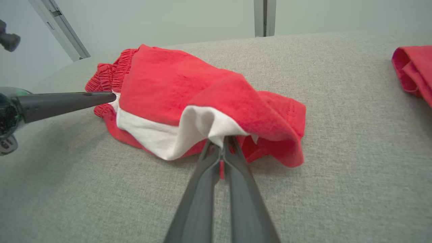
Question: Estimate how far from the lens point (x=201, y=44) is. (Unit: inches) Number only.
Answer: 14.7

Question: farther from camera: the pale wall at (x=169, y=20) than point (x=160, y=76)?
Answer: yes

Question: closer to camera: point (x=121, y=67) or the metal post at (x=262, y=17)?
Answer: point (x=121, y=67)

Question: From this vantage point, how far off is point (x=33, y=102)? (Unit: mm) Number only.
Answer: 144

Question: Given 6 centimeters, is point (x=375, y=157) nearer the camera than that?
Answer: no

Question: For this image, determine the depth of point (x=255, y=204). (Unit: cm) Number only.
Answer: 6.0

